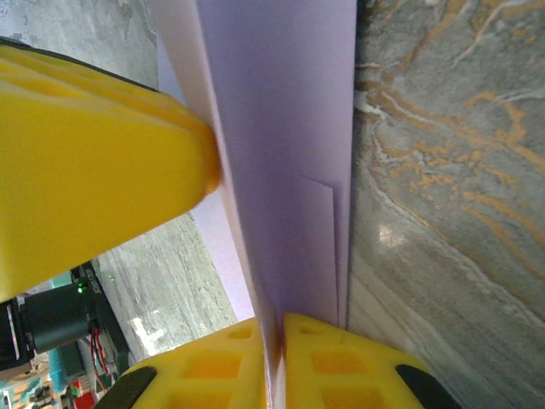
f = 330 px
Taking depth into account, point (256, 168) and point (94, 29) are 19 centimetres apart.
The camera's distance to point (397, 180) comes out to 6 centimetres.
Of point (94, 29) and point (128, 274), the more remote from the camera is point (128, 274).
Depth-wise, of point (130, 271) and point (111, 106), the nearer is point (111, 106).
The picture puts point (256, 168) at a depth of 8 centimetres.
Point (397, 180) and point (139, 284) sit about 21 centimetres from each other.
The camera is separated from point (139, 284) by 23 centimetres.
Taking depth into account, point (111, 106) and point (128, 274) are 22 centimetres apart.
